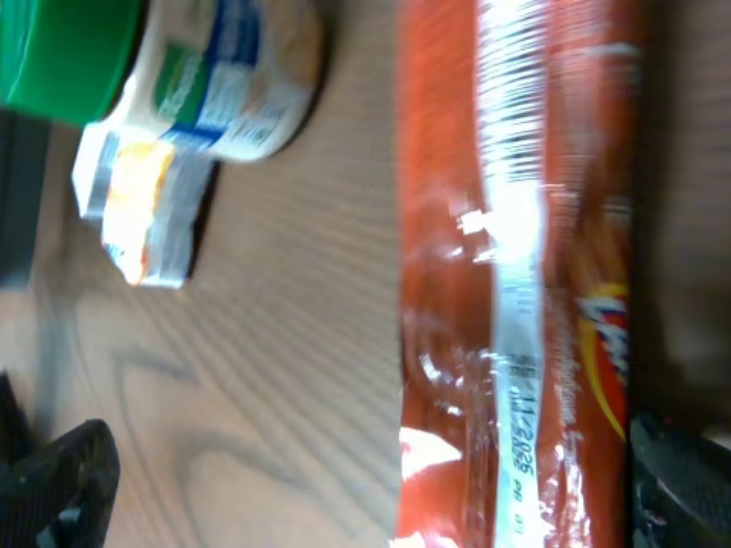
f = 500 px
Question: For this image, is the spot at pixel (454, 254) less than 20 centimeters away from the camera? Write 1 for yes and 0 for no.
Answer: 1

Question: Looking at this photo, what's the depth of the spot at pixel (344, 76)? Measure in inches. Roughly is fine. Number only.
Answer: 6

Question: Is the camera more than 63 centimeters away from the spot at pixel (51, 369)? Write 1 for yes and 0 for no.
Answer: 0

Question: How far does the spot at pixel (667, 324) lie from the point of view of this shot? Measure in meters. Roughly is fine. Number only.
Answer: 0.09

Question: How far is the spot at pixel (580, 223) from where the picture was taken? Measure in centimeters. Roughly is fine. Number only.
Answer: 8

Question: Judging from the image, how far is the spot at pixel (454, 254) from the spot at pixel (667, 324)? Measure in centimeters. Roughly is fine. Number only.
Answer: 4

